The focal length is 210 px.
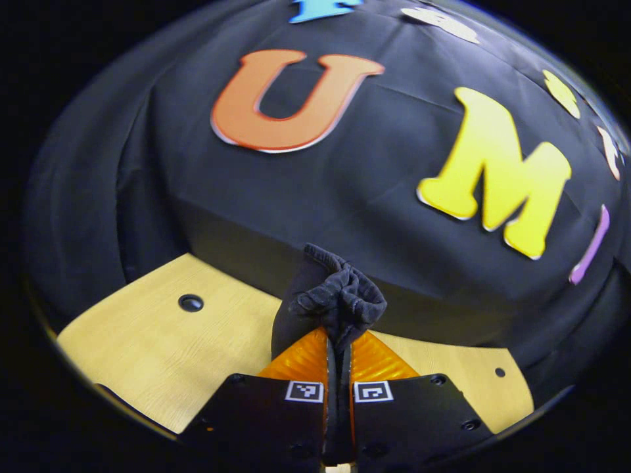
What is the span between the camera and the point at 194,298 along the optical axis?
0.45 meters

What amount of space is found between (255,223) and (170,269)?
14.35 inches

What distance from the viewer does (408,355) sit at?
1.320 feet

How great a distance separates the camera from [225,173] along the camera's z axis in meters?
0.35

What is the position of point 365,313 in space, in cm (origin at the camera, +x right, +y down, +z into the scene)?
(2.6, 4.8, 10.5)

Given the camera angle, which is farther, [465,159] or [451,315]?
[451,315]

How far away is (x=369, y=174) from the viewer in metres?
0.31

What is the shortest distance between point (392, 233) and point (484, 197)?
0.19m

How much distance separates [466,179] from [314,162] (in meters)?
0.25

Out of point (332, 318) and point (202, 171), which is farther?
point (202, 171)

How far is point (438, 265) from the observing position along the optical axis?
0.34 metres

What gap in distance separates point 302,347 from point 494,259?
41.4 cm

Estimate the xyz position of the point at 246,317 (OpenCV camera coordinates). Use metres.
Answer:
(-0.172, 0.220, 0.458)

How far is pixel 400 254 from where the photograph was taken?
34.5 centimetres

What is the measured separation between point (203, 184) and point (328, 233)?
27.4cm

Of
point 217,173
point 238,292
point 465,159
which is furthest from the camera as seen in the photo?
point 238,292

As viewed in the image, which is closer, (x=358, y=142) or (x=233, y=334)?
(x=358, y=142)

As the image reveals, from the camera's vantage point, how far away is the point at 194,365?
0.28 metres

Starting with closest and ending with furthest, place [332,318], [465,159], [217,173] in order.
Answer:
1. [332,318]
2. [465,159]
3. [217,173]

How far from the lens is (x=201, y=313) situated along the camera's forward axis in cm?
41.8

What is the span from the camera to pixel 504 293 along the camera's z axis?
328 mm

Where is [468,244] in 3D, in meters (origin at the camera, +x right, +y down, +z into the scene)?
(0.271, 0.016, 0.303)

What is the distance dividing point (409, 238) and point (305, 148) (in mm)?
240
